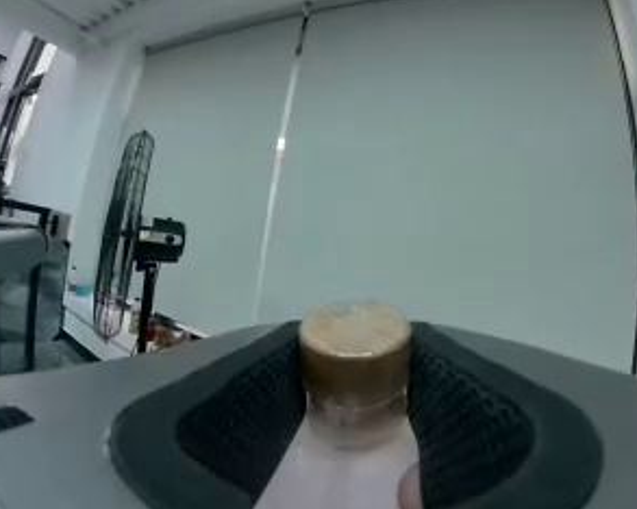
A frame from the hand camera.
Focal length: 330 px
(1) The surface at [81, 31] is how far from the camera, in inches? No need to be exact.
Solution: 106
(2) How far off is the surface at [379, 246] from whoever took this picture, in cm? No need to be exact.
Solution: 151
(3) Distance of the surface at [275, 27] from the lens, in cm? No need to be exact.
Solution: 185
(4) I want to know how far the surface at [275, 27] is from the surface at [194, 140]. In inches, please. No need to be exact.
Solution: 38
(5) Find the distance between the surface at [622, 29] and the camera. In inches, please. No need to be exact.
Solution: 35
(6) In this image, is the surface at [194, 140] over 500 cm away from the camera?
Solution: no
